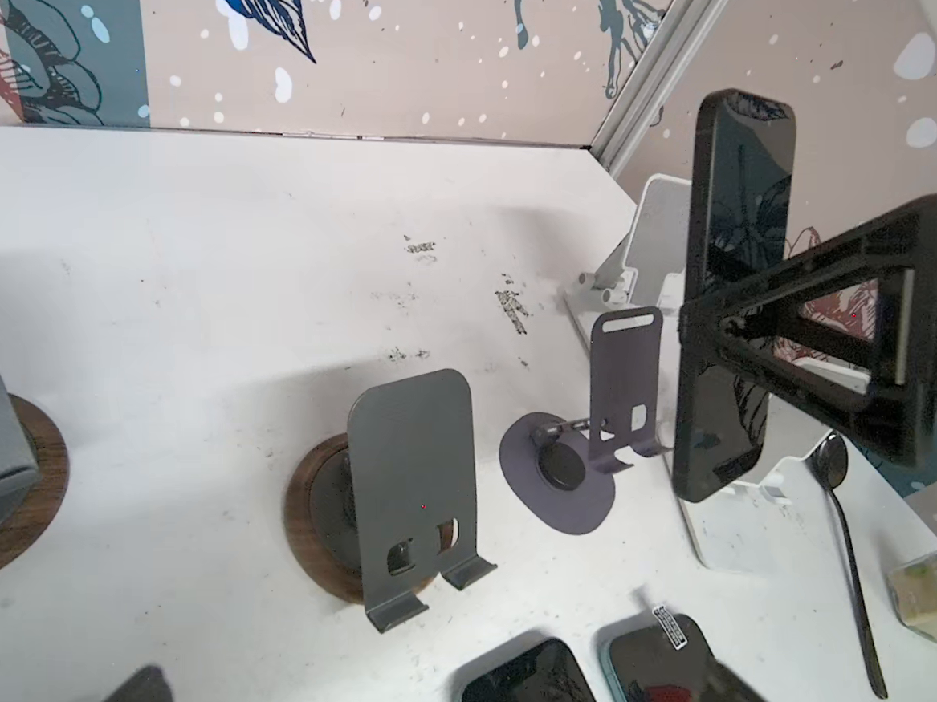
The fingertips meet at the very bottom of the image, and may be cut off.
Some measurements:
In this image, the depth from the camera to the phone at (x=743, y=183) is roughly 0.201 meters.
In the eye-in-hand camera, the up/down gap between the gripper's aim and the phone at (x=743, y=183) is 0.058 meters up.
